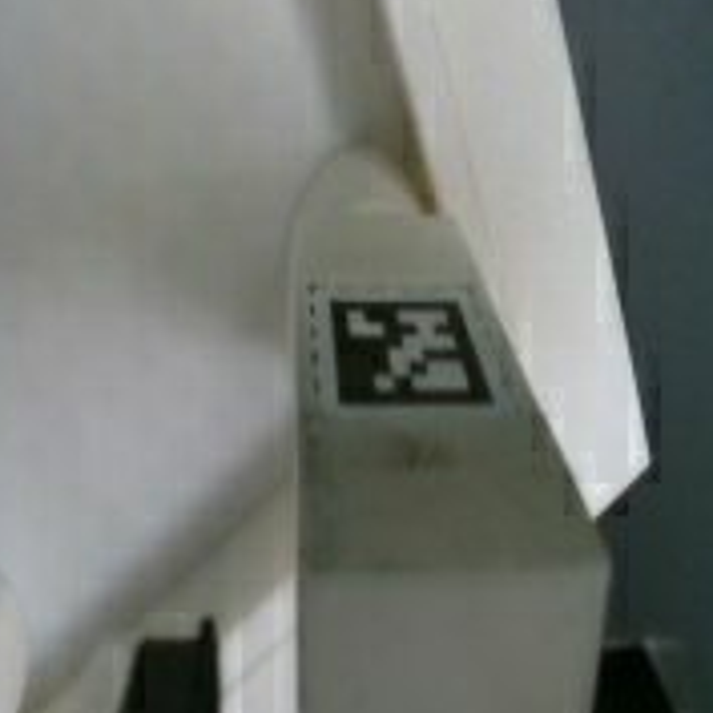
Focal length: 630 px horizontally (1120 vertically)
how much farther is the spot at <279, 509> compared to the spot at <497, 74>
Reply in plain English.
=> Roughly 1.6 in farther from the camera.
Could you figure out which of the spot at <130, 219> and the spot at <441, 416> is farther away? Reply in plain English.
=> The farther one is the spot at <130, 219>.
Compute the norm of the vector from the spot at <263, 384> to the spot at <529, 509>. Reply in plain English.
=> Roughly 4.0 in.
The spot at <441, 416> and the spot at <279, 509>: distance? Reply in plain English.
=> About 3.6 in.
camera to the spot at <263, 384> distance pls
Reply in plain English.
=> The depth is 6.1 in.
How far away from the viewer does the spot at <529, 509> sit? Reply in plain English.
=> That's 2.4 in.
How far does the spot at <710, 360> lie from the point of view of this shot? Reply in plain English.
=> The camera is 6.7 in from the spot at <710, 360>.
